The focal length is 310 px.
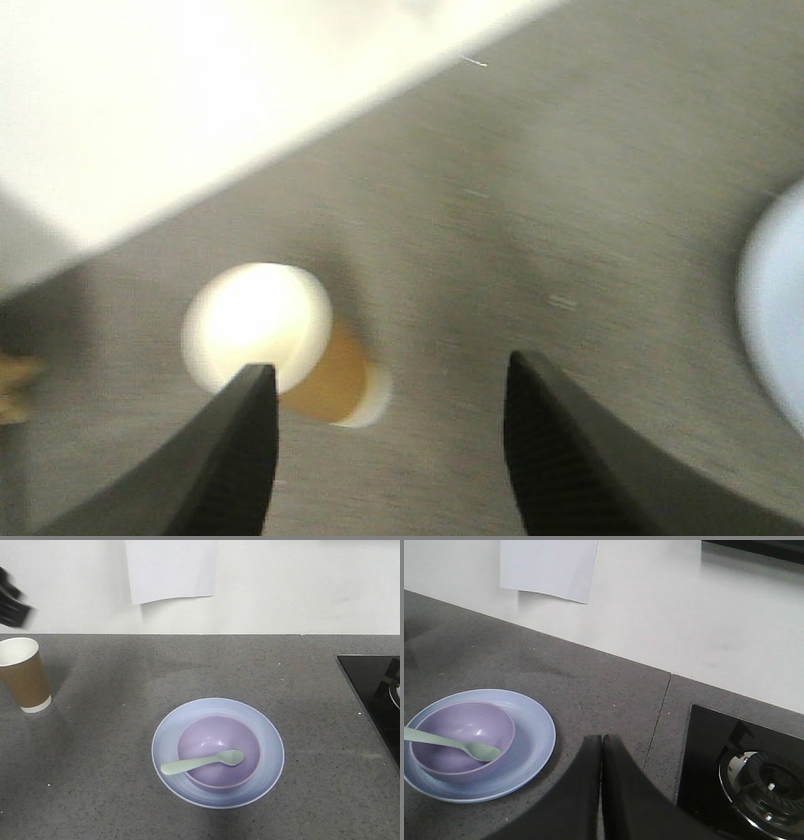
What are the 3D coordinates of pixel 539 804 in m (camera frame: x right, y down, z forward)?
(-0.015, 0.029, 0.071)

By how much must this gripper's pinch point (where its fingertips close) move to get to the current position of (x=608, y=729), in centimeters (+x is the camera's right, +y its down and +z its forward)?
(0.5, 5.9, 42.9)

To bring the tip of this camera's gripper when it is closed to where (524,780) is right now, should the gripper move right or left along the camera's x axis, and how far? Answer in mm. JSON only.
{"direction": "left", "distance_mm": 107}

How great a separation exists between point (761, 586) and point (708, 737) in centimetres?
29.2

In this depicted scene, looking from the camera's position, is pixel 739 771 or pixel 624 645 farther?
pixel 624 645

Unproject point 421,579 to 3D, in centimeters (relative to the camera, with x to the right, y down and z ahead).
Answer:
(-49.2, -26.8, 83.4)

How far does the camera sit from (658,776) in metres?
0.480

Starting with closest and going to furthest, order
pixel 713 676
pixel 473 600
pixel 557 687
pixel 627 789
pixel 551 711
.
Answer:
pixel 627 789, pixel 551 711, pixel 557 687, pixel 713 676, pixel 473 600

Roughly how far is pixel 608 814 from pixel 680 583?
592 millimetres

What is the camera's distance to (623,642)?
0.729m

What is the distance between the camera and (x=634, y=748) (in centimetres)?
52.2

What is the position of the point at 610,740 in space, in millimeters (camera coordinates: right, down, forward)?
(2, 22, 112)

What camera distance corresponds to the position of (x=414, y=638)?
68.7 centimetres

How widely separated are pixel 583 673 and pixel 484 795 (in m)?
0.341

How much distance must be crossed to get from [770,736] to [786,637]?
190 mm

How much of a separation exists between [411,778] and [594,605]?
1.578 ft

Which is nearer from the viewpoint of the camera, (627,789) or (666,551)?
(627,789)

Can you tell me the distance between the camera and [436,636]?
707 millimetres

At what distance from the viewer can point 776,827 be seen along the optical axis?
0.420 meters

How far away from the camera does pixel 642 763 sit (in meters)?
0.498

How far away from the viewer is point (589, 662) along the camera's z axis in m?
0.716

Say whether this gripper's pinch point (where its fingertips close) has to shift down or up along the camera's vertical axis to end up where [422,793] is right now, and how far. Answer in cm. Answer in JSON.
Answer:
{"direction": "down", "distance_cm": 10.9}

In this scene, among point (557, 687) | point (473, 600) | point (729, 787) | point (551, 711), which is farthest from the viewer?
point (473, 600)

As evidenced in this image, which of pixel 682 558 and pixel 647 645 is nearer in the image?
pixel 682 558

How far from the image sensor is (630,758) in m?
0.095

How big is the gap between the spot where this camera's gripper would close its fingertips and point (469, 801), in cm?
32.5

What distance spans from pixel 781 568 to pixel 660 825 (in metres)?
0.607
